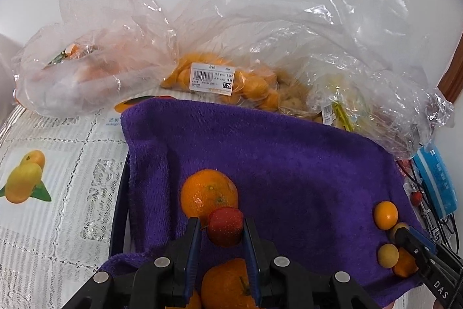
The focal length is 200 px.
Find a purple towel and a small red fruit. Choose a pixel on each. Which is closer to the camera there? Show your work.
Purple towel: pixel (290, 167), depth ≈ 20.8 cm
Small red fruit: pixel (225, 229), depth ≈ 10.9 cm
Compare the depths: 10.9 < 20.8
Answer: small red fruit
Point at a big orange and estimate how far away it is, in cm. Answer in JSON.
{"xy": [209, 195], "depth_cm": 13.4}
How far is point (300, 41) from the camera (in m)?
0.181
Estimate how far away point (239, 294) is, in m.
0.095
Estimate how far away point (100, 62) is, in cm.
14.9
